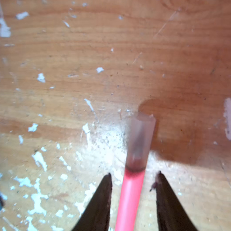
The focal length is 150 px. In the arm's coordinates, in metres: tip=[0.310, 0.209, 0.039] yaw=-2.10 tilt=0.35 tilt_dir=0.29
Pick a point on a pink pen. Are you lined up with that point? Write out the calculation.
Pink pen: at (130, 198)
Where the gripper would land: (134, 174)
Offset right in the image ≈ -0.003 m
Offset up in the image ≈ -0.018 m
Image right, in the arm's axes = (cos(yaw), sin(yaw)) = (cos(-2.10), sin(-2.10)) = (-0.505, -0.863)
Image up, in the arm's axes = (-sin(yaw), cos(yaw)) = (0.863, -0.505)
Move = offset right * image right + offset up * image up = -0.003 * (-0.505, -0.863) + (-0.018) * (0.863, -0.505) = (-0.014, 0.012) m
New position = tip + move = (0.310, 0.209) + (-0.014, 0.012) = (0.296, 0.221) m
Distance to move = sqrt((-0.014)^2 + 0.012^2) = 0.018 m
Lined up (within 0.02 m)? 0.018 < 0.02, so yes
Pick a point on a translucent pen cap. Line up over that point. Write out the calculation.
Translucent pen cap: at (140, 138)
Where the gripper would land: (134, 174)
Offset right in the image ≈ 0.002 m
Offset up in the image ≈ 0.022 m
Image right, in the arm's axes = (cos(yaw), sin(yaw)) = (cos(-2.10), sin(-2.10)) = (-0.505, -0.863)
Image up, in the arm's axes = (-sin(yaw), cos(yaw)) = (0.863, -0.505)
Move = offset right * image right + offset up * image up = 0.002 * (-0.505, -0.863) + 0.022 * (0.863, -0.505) = (0.018, -0.013) m
New position = tip + move = (0.310, 0.209) + (0.018, -0.013) = (0.328, 0.196) m
Distance to move = sqrt(0.018^2 + (-0.013)^2) = 0.022 m
Lined up already (within 0.02 m)? 0.022 >= 0.02, so no
